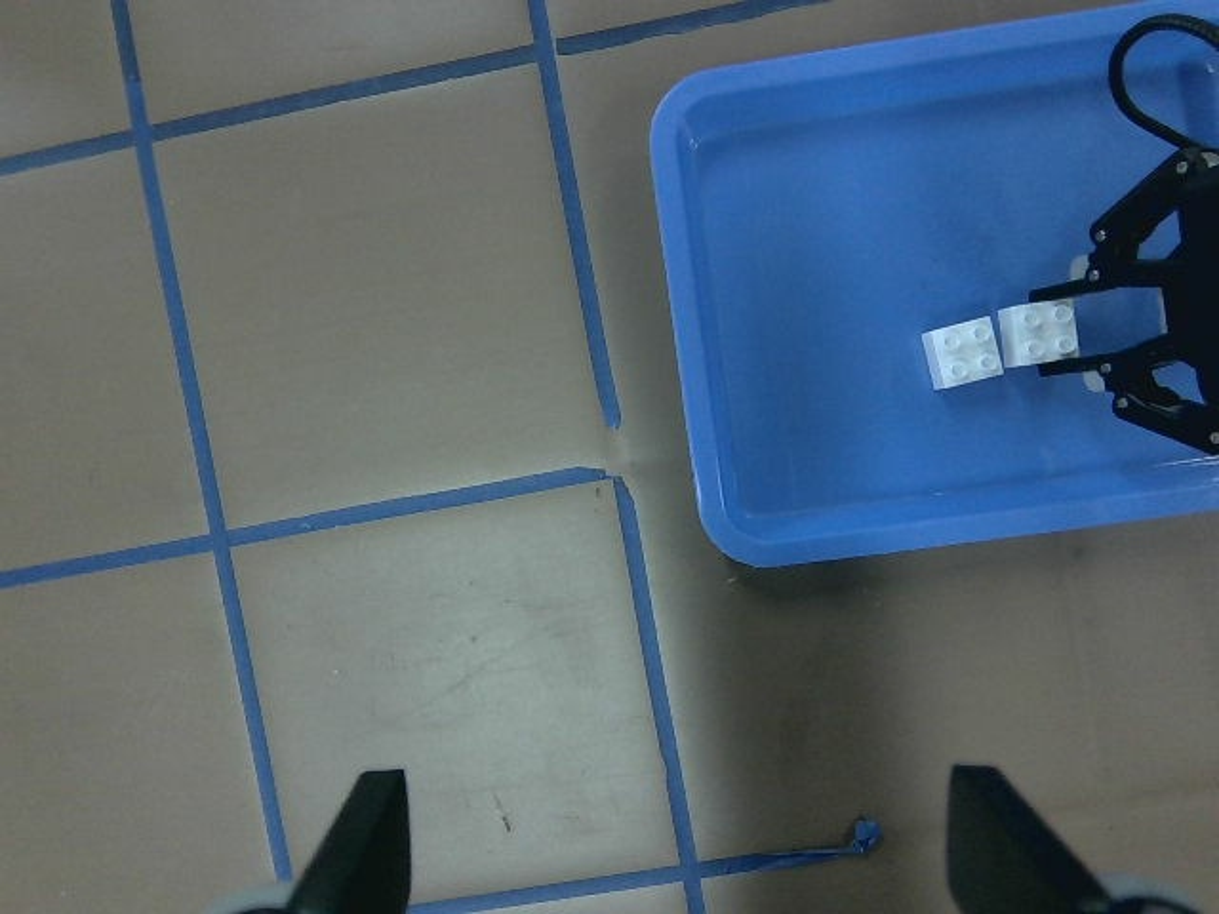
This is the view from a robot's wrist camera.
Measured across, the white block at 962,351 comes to 3.5 centimetres.
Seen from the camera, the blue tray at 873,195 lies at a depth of 49.3 centimetres.
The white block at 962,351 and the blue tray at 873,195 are 10.1 centimetres apart.
